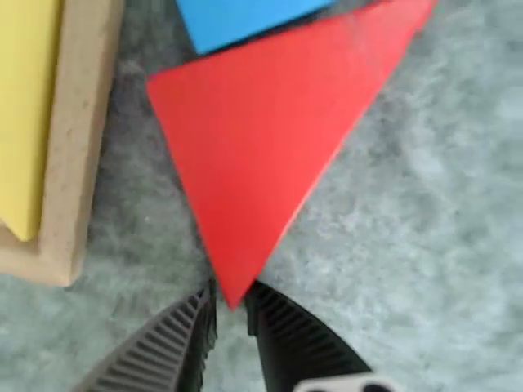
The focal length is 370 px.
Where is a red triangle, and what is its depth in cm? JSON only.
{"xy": [269, 138], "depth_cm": 8.5}
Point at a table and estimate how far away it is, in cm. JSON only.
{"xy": [424, 244], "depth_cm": 10.9}
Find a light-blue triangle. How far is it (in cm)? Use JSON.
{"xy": [244, 16], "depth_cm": 7.7}
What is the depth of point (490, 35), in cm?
8.1
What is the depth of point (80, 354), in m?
0.140
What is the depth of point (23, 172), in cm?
9.3
